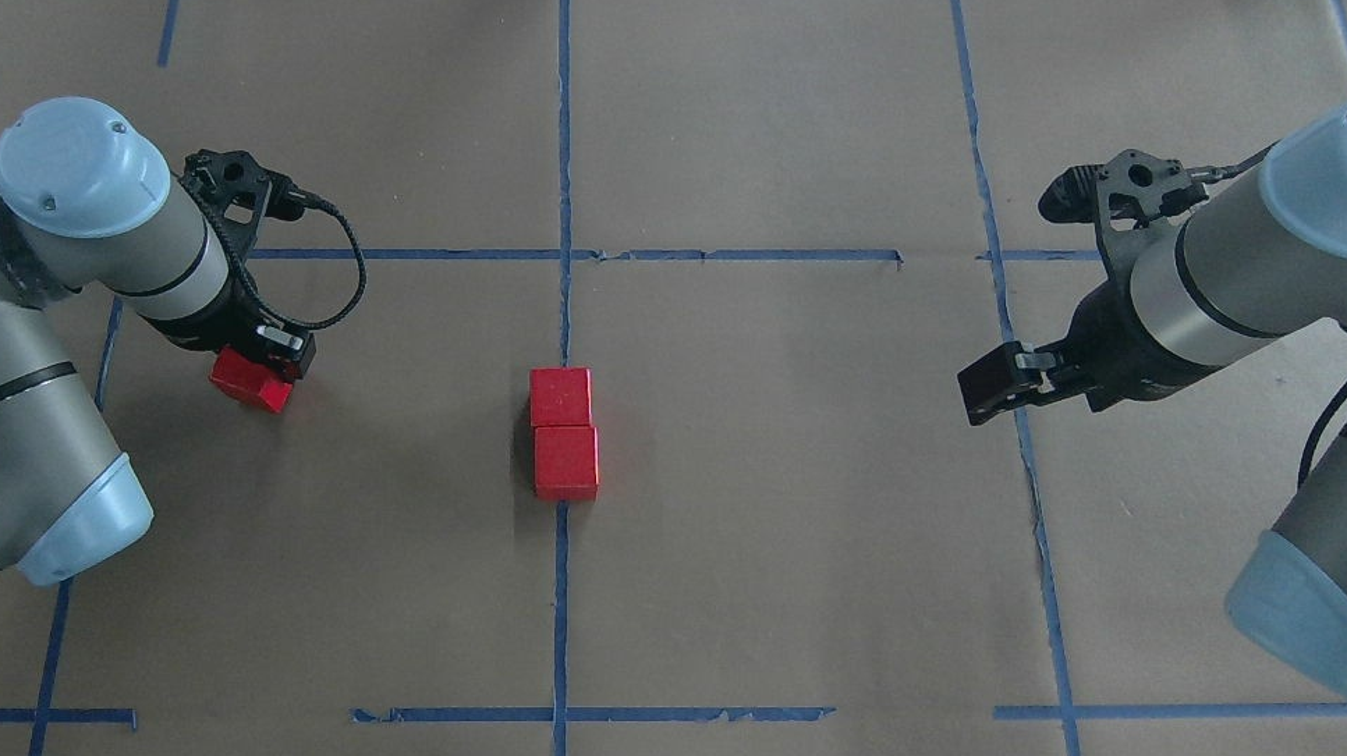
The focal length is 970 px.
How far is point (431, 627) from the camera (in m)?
0.78
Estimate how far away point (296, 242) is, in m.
0.90
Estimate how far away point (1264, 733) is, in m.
0.76
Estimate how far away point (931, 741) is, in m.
0.75
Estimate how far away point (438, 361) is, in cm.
85.8
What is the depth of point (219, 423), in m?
0.83
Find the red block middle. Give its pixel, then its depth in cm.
(559, 394), 79.4 cm
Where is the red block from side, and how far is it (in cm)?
(566, 457), 77.9 cm
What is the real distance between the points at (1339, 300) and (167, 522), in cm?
79.0
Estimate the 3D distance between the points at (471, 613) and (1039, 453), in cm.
49.7
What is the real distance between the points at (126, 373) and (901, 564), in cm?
68.2
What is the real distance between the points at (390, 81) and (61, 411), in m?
0.54
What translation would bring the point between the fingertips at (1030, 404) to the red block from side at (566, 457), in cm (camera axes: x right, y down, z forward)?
-33.1, 4.5, 8.8
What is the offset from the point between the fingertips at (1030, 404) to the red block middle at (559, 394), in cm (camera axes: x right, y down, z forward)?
-33.7, -0.4, 10.3
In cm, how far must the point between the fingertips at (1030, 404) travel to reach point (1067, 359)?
11.5
